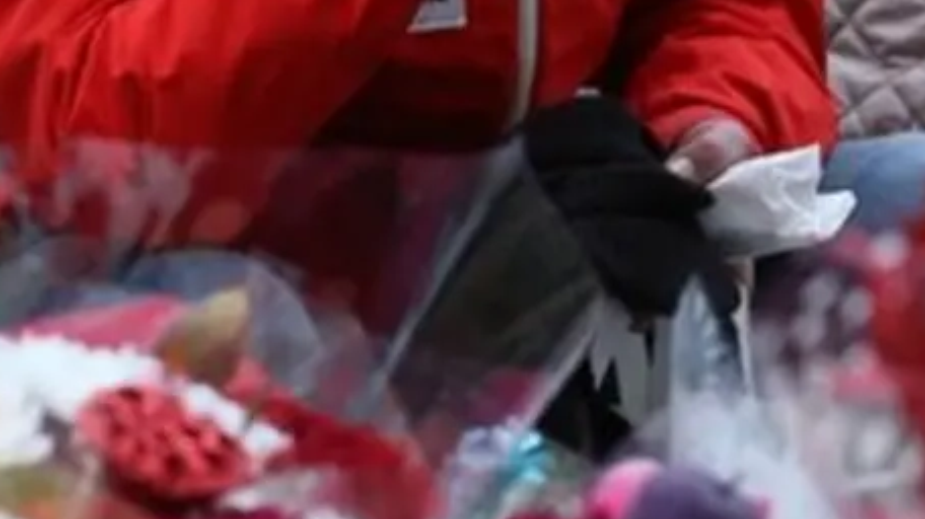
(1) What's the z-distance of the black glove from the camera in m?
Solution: around 2.74 metres
